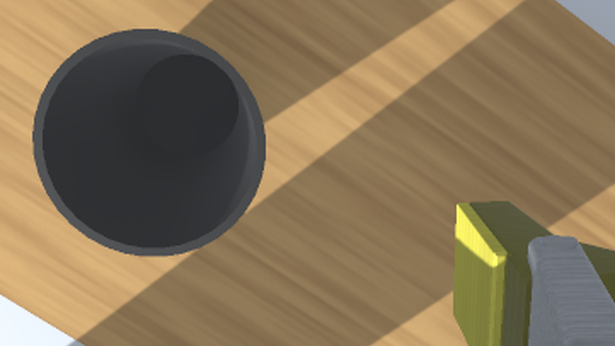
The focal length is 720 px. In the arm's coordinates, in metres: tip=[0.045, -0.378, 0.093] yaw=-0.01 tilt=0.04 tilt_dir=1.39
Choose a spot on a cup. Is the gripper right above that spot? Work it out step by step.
Cup: at (149, 142)
Spot straight below the gripper: (243, 120)
Offset right in the image ≈ -0.043 m
Offset up in the image ≈ -0.013 m
Image right, in the arm's axes = (cos(yaw), sin(yaw)) = (cos(-0.01), sin(-0.01)) = (1.000, -0.010)
Image up, in the arm's axes = (-sin(yaw), cos(yaw)) = (0.010, 1.000)
Move = offset right × image right + offset up × image up = -0.043 × (1.000, -0.010) + (-0.013) × (0.010, 1.000) = (-0.043, -0.013) m
Target = tip + move = (0.045, -0.378) + (-0.043, -0.013) = (0.002, -0.391) m
Distance to move = √((-0.043)² + (-0.013)²) = 0.045 m
Lined up (within 0.02 m)? 0.045 ≥ 0.02, so no
